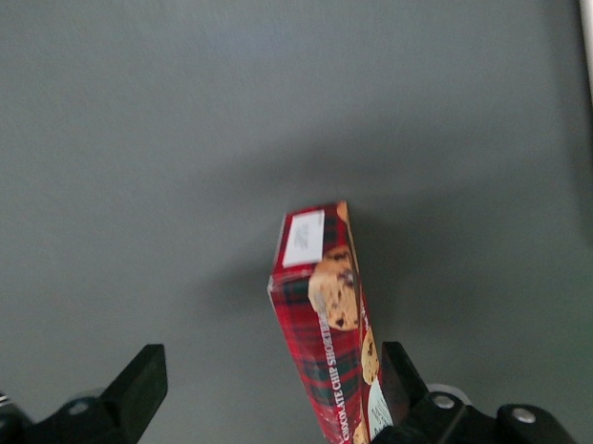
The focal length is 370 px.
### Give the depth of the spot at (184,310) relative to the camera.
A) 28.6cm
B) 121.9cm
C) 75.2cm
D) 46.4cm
A) 28.6cm

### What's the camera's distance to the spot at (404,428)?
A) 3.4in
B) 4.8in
A) 3.4in

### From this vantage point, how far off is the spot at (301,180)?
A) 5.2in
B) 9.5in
B) 9.5in

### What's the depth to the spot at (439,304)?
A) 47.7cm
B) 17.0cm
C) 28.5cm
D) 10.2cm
C) 28.5cm

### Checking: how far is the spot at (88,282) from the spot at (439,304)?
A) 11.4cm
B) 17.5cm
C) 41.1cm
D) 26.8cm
D) 26.8cm

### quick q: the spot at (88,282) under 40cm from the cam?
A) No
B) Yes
B) Yes

